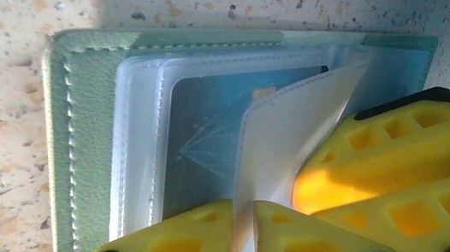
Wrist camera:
Question: What is the two-direction offset between the gripper axis and the blue-grey credit card @ (210, 122)? Roughly is fine. Say it as you would aloud.
Answer: Left by zero inches; up by one inch.

